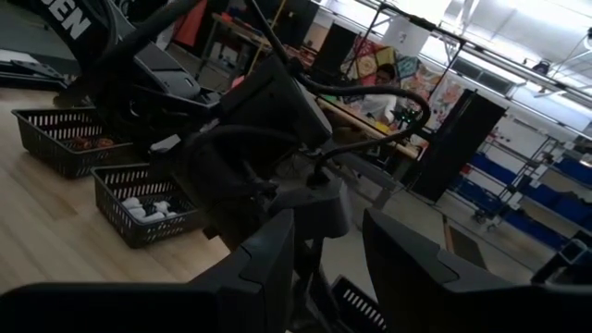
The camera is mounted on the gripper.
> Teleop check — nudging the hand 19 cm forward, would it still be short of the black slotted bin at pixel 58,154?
yes
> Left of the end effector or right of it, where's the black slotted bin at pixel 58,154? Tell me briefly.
Left.
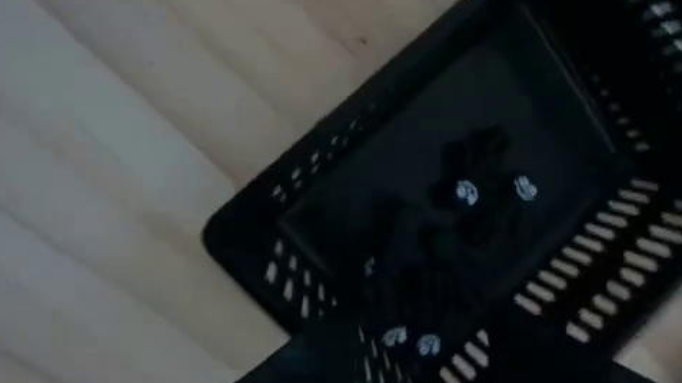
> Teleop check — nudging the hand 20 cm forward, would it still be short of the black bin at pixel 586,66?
no
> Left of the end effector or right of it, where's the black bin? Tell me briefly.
Right.
